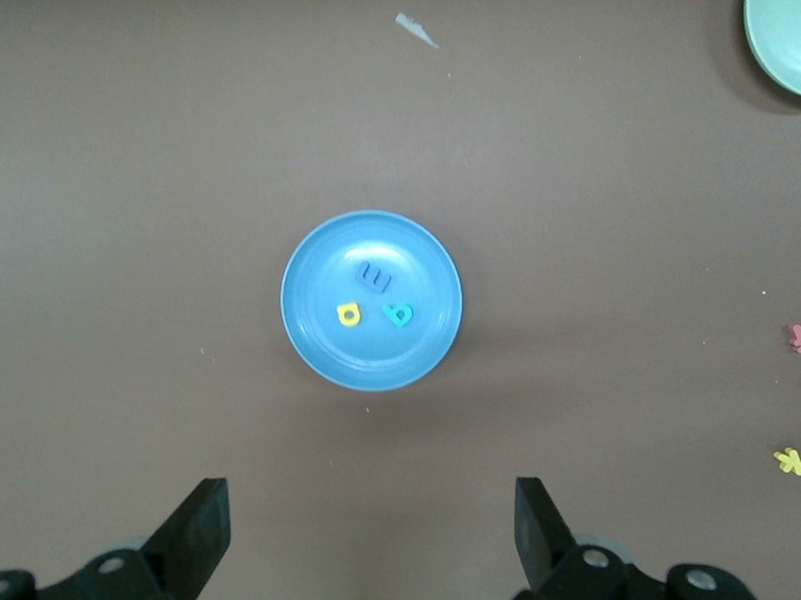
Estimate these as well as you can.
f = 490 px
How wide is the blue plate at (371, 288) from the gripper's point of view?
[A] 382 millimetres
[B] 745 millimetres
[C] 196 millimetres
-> C
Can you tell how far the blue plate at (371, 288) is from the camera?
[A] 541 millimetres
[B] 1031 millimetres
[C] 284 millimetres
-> A
